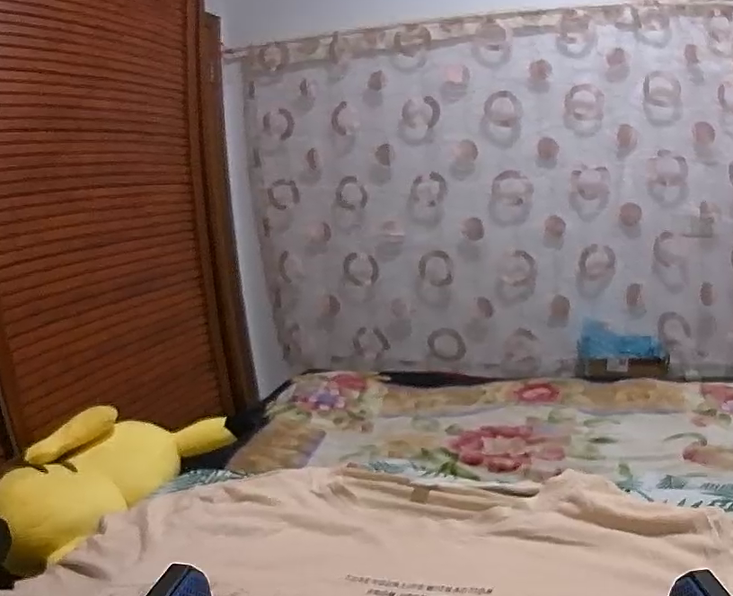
the floral bedspread at (518, 436) → the spot at (122, 106) length = 120 cm
camera depth of the floral bedspread at (518, 436) = 120 cm
camera-to-spot at (263, 294) distance = 251 cm
the spot at (334, 320) / the spot at (101, 255) distance = 140 cm
distance between the spot at (4, 428) and the spot at (622, 589) = 100 cm
